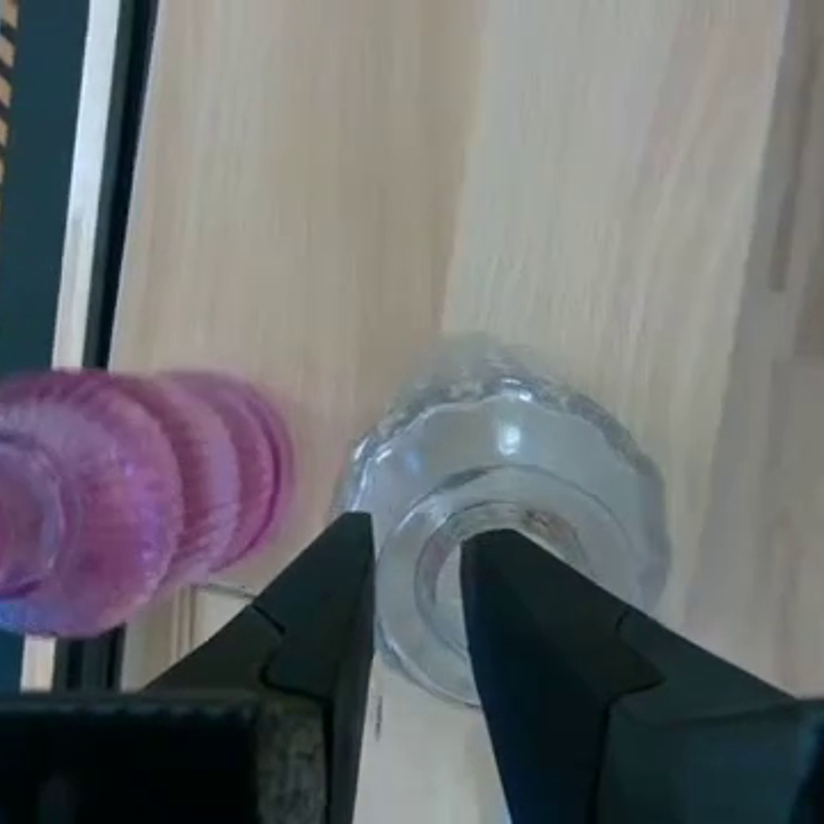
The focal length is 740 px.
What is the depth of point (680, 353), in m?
0.220
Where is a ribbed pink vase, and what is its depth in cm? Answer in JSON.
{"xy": [104, 484], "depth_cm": 15.0}
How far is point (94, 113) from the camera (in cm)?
28.6
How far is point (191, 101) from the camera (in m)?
0.244
